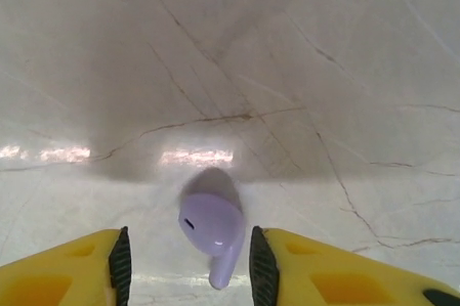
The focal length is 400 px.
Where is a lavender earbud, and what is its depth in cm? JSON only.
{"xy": [212, 223], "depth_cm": 10.4}
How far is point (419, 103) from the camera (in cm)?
9.7
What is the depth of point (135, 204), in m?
0.111
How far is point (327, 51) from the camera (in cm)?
9.2
